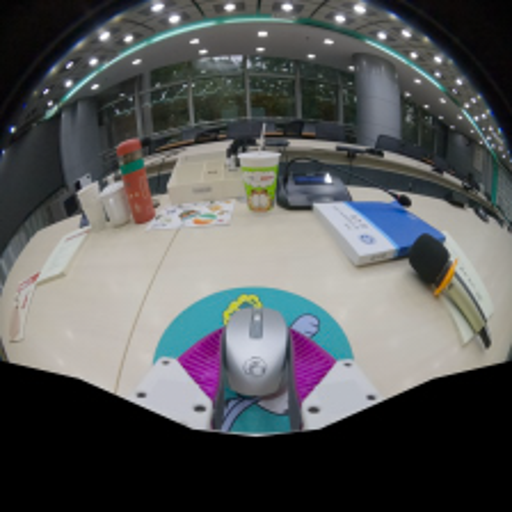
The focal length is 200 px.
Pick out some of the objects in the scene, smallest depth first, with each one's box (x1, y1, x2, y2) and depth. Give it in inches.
1. teal mouse pad: [153, 288, 354, 434]; 5.5 in
2. blue and white box: [313, 201, 446, 265]; 13.1 in
3. red bottle: [117, 139, 155, 224]; 14.4 in
4. green and white cup: [238, 151, 281, 213]; 15.0 in
5. microphone with black foam: [343, 169, 411, 208]; 16.0 in
6. colorful sticker sheet: [149, 199, 235, 231]; 18.6 in
7. beige storage box: [167, 151, 245, 206]; 21.0 in

